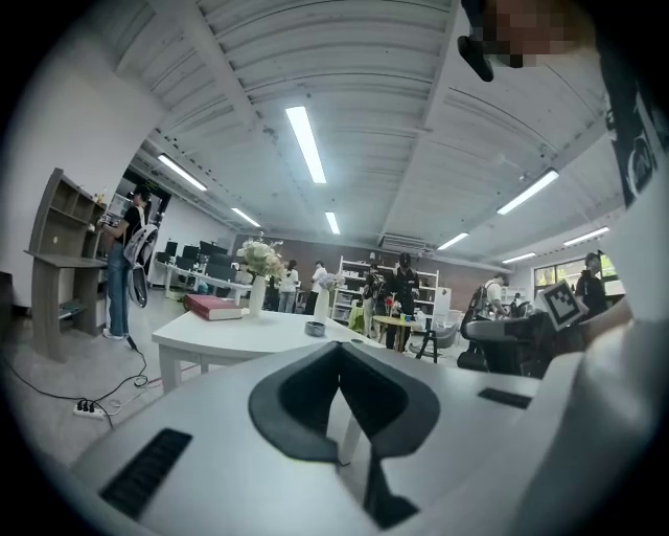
What's the depth to the tape @ <315, 329>? No need to be exact.
Close to 63cm.
If I drew a straight line from the point at <408, 202> to the tape @ <315, 329>, how long would it be? No need to be exact.
317cm
Next, the distance between the point at <432, 171> and the point at <221, 195>. No need to be exact.
Somewhere around 451cm.
I'd like the distance from the camera to the point at <432, 171>. No need to be exact.
I'd say 197cm.
